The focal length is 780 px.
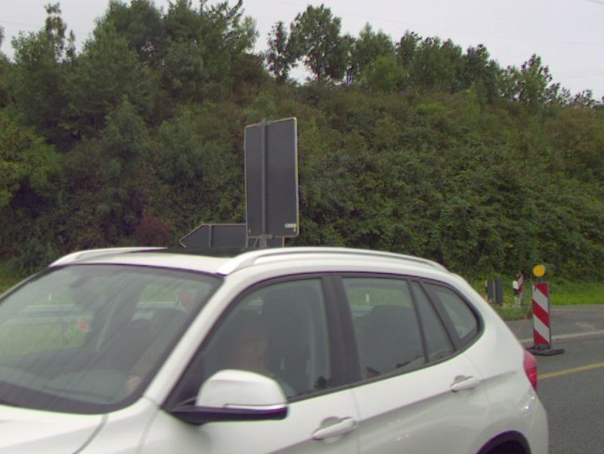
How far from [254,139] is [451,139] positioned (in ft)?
120

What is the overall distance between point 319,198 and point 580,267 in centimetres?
1577

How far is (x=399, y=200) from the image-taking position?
38520 millimetres

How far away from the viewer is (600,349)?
15.0 m

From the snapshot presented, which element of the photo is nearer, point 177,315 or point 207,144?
point 177,315

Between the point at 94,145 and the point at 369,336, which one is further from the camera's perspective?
the point at 94,145

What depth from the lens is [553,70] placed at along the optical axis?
77525 mm

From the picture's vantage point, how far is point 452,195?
139 ft

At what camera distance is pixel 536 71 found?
242 ft

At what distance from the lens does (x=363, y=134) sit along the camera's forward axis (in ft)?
131

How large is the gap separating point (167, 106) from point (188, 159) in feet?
26.5

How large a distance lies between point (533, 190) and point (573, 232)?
286cm

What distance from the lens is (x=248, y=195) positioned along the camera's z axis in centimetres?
1476

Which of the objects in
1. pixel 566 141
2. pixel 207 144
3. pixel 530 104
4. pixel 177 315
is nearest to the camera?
pixel 177 315

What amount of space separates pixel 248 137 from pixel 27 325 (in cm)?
1154

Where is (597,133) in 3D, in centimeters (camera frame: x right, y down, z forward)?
(1932, -601, 5934)

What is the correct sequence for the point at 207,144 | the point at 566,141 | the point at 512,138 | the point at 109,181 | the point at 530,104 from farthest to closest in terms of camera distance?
the point at 530,104 → the point at 566,141 → the point at 512,138 → the point at 207,144 → the point at 109,181

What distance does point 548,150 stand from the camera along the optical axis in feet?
184

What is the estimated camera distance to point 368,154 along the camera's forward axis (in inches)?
1552

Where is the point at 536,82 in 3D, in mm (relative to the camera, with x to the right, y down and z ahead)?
(19191, -11754, 73505)

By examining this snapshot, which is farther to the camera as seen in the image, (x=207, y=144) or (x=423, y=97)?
(x=423, y=97)

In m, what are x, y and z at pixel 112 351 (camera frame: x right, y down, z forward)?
(-0.97, 0.61, 3.87)

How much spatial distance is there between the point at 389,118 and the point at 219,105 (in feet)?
28.5
